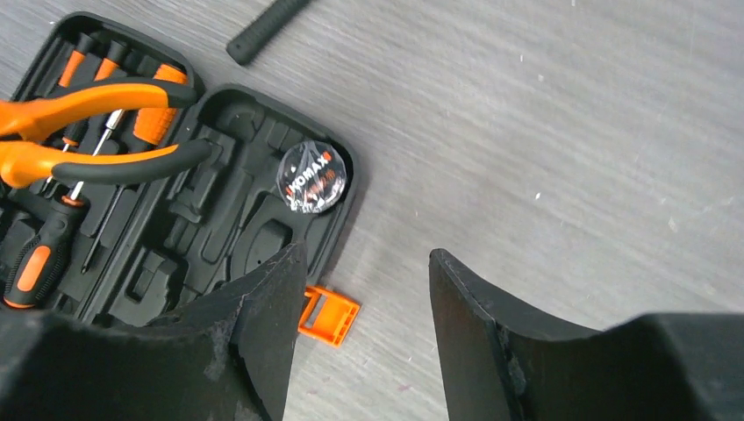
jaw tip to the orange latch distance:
0.165m
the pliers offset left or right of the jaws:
0.159m left
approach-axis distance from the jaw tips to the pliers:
0.064m
